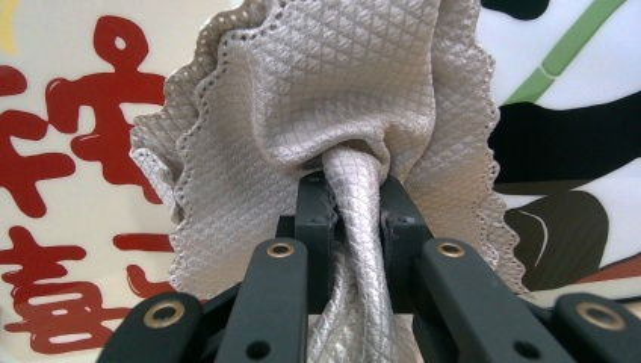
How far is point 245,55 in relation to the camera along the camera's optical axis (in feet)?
0.270

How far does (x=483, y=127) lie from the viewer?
96 millimetres

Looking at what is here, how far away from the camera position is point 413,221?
0.076 m

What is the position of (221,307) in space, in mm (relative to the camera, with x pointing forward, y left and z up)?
(66, 20, -25)

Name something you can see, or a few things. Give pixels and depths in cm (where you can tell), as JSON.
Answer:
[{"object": "panda board", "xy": [68, 152]}, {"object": "bunched grey waffle-weave cloth", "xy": [340, 97], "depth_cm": 9.0}]

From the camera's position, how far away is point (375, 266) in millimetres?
76

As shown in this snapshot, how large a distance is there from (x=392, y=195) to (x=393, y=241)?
0.016 m

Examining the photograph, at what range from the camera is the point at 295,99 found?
0.087 m

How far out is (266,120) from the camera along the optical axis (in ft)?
0.290

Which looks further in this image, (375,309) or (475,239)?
(475,239)

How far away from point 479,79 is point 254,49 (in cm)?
6.1

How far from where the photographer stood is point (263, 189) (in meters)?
0.099

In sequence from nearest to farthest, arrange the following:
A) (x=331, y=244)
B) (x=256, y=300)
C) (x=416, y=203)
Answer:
(x=256, y=300) < (x=331, y=244) < (x=416, y=203)

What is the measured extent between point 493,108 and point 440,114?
0.048 ft

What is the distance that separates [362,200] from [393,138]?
0.023 m

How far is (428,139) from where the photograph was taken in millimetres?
96

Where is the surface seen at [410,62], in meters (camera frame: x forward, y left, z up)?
(0.086, -0.024, 0.031)

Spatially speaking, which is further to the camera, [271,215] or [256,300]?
[271,215]
